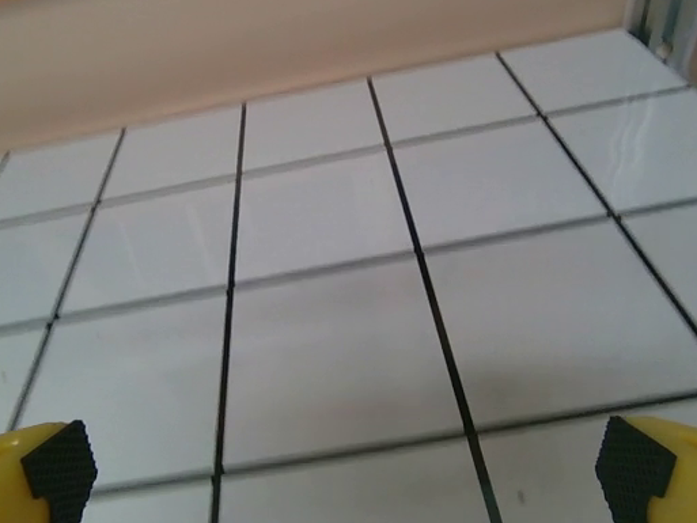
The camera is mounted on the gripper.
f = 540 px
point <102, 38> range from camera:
16 in
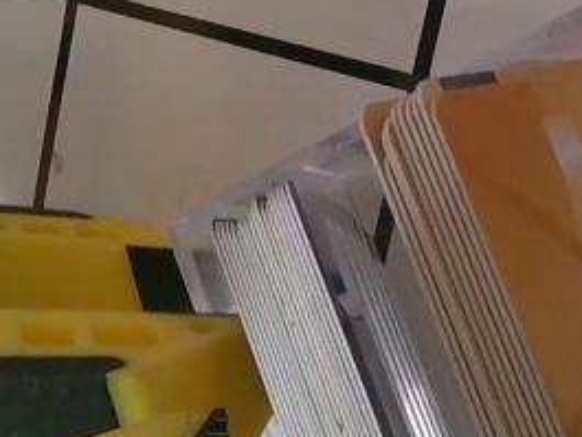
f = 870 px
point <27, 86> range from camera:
9 in
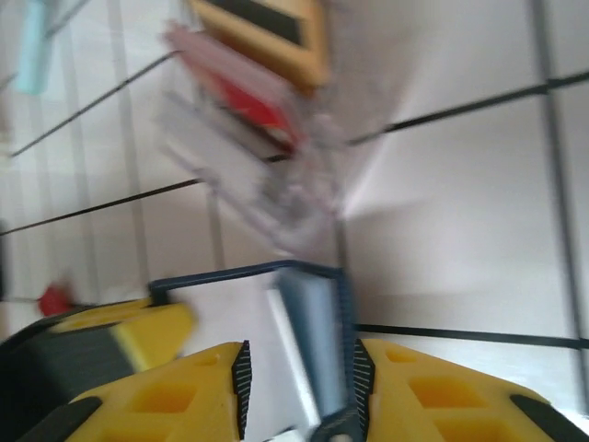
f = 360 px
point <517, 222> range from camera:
6 in
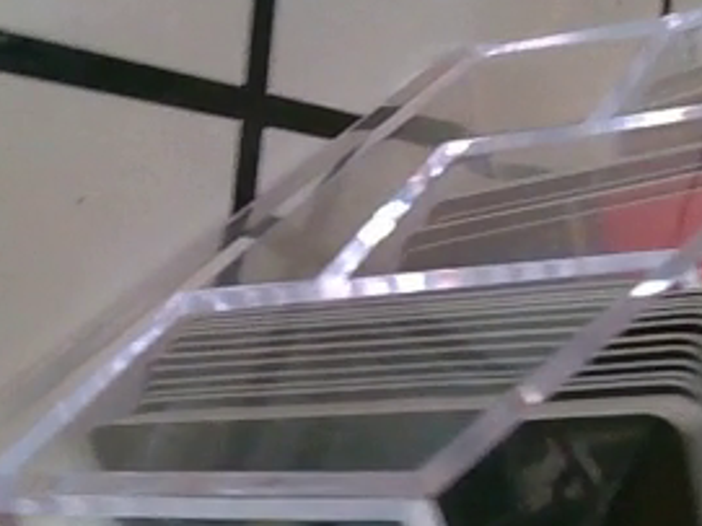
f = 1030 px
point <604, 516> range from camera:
3 in
